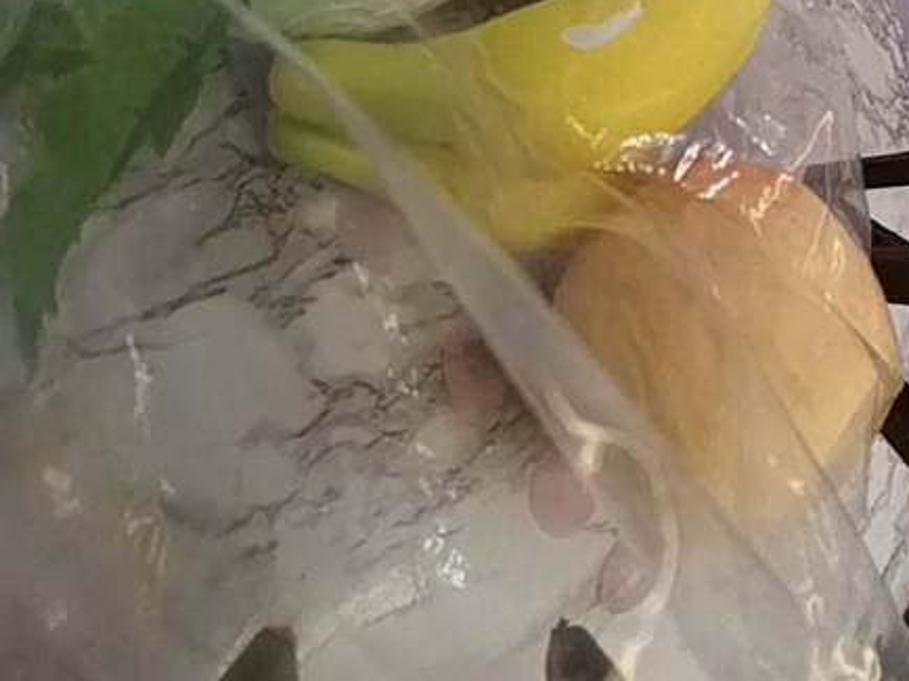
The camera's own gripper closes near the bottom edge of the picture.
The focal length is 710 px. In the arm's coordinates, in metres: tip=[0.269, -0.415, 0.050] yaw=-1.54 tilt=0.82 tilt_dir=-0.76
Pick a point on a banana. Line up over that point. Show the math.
Banana: at (549, 91)
Where the gripper would land: (297, 596)
Error right in the picture ≈ 0.022 m
Error up in the picture ≈ 0.086 m
Picture right, in the arm's axes = (cos(yaw), sin(yaw)) = (cos(-1.54), sin(-1.54)) = (0.031, -1.000)
Picture up, in the arm's axes = (-sin(yaw), cos(yaw)) = (1.000, 0.031)
Move = error right × picture right + error up × picture up = 0.022 × (0.031, -1.000) + 0.086 × (1.000, 0.031) = (0.087, -0.019) m
New position = tip + move = (0.269, -0.415) + (0.087, -0.019) = (0.356, -0.434) m
Distance to move = √(0.087² + (-0.019)²) = 0.089 m
Lined up already (within 0.02 m)? 0.089 ≥ 0.02, so no
